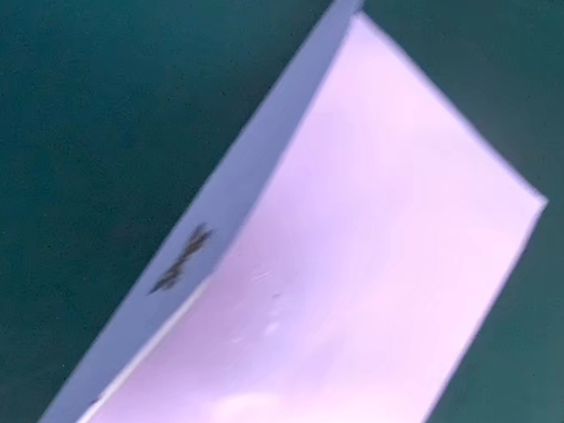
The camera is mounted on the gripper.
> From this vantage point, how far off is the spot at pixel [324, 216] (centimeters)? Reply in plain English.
From the lens, the spot at pixel [324, 216] is about 20.0 cm away.
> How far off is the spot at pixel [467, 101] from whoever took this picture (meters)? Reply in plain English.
The depth of the spot at pixel [467, 101] is 0.222 m.
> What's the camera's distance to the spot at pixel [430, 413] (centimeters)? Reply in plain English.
Relative to the camera, the spot at pixel [430, 413] sits at a depth of 20.0 cm.
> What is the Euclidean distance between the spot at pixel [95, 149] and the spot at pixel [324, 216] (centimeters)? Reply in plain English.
The distance from the spot at pixel [95, 149] to the spot at pixel [324, 216] is 7.7 cm.
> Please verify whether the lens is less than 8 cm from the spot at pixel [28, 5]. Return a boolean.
false
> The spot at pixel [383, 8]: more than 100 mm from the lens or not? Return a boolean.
true
